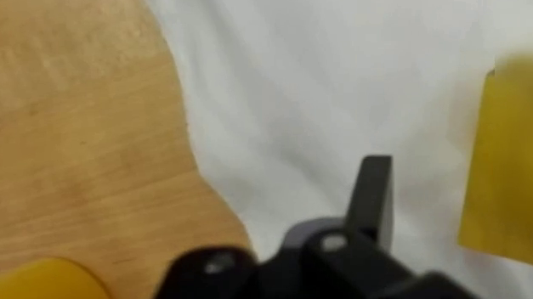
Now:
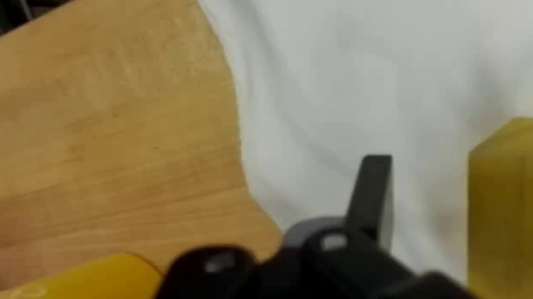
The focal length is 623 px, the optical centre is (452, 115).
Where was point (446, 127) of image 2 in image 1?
[396, 97]
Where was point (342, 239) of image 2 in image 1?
on the gripper
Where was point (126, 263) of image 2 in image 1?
[53, 268]
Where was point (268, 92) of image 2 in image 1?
[212, 74]
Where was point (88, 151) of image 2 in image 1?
[1, 154]
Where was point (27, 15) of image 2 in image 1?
out of view
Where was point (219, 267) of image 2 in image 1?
on the gripper
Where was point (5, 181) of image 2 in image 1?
out of view
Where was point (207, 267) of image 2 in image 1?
on the gripper
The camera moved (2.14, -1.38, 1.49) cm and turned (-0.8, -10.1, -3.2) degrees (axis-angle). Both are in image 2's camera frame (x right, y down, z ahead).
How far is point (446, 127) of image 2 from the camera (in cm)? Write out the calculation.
In image 1: (396, 97)
Lens distortion: small
With the camera's turn undone = (396, 97) rotated by (0.8, 10.1, 3.2) degrees = (507, 88)
Disparity in x = 507 - 446 = 61 px
Pixels from centre = 507 - 452 = 55 px
Depth = (focal length × move right - pixels from centre × move ahead) / disparity = (623 × 2.14 - 55 × 1.49) / 61 = (1333.22 - 81.95) / 61 = 1251.27 / 61 = 20.5 cm
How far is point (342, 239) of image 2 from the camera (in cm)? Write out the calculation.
In image 1: it moves with the camera, so can't triangulate
Depth ≈ 11.4 cm
